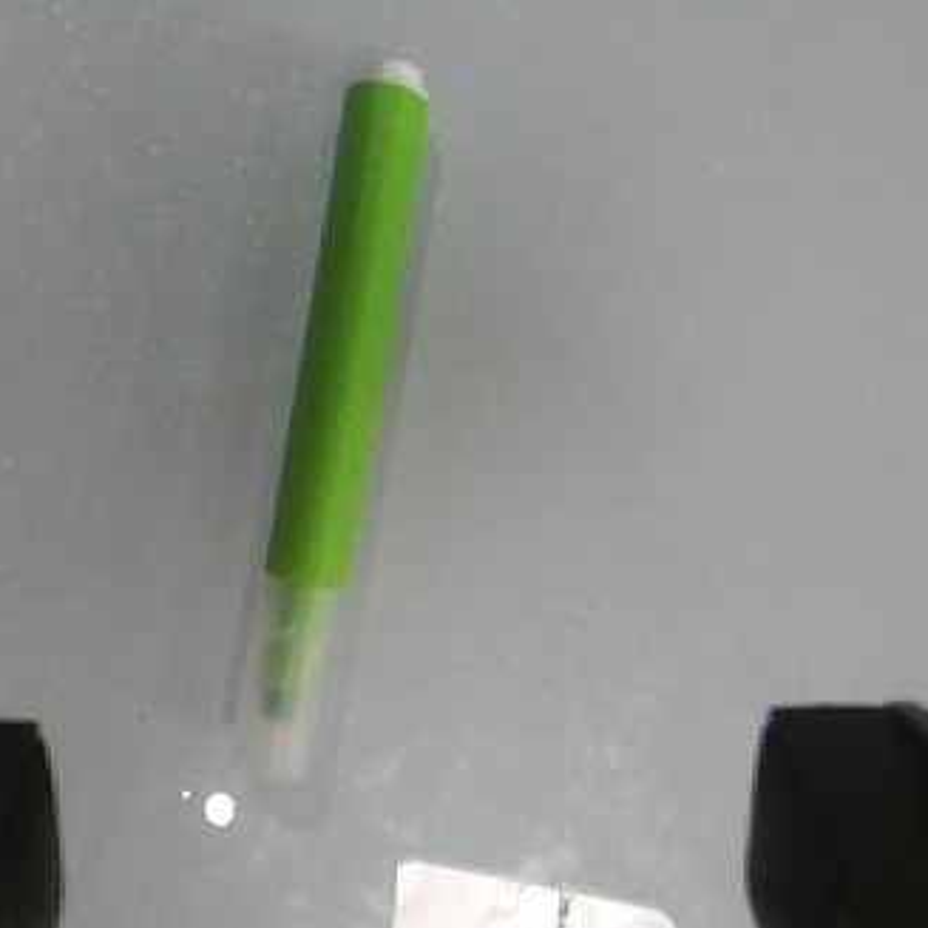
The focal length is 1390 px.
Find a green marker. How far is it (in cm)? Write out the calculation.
Location: (341, 381)
Opposite edges: (275, 774), (397, 64)
Apparent size = √((397 − 275)² + (774 − 64)²) = 720 px
Physical size ≈ 13.6 cm
Distance from the camera = focal length × physical size ÷ apparent size = 1390 × 13.6 ÷ 720 = 26.3 cm
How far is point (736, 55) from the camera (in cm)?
27.0
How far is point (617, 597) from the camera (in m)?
0.26
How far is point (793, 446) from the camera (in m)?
0.27
